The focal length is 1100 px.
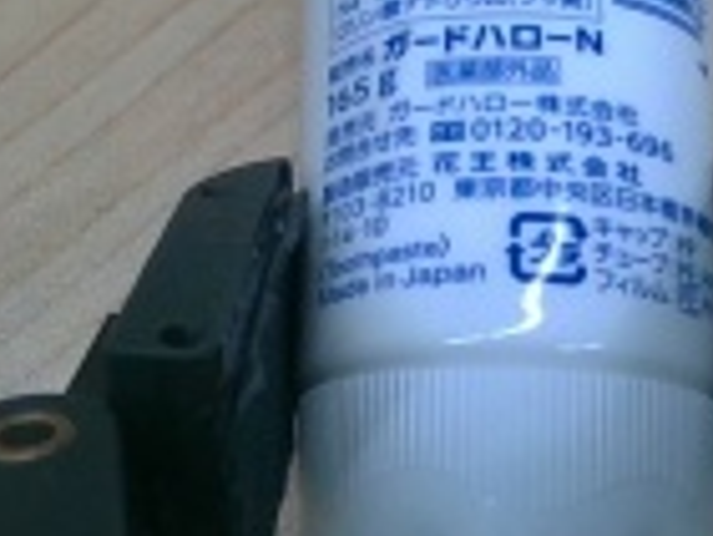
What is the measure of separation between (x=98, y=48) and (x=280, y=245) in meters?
0.06

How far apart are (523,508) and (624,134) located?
28 millimetres

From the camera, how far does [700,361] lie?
0.08 m

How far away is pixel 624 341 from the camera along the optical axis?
7.7 cm

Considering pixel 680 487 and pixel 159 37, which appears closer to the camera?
pixel 680 487

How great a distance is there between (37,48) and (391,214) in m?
0.07

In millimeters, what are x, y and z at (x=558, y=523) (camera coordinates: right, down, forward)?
(14, 17, 75)

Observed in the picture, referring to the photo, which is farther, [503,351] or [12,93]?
[12,93]

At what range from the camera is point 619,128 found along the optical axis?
0.08 metres

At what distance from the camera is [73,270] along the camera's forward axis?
131 mm

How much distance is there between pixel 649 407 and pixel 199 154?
0.236ft

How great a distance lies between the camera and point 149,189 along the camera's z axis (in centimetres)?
13.2

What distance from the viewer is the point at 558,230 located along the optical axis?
7.8 cm

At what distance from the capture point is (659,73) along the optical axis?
0.275ft

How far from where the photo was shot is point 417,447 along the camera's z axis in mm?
77

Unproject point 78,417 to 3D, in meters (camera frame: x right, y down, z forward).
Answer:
(-0.017, 0.009, 0.070)

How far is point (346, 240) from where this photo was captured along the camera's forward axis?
0.272ft

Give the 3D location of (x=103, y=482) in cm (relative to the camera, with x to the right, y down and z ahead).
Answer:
(-1.4, 1.2, 6.5)
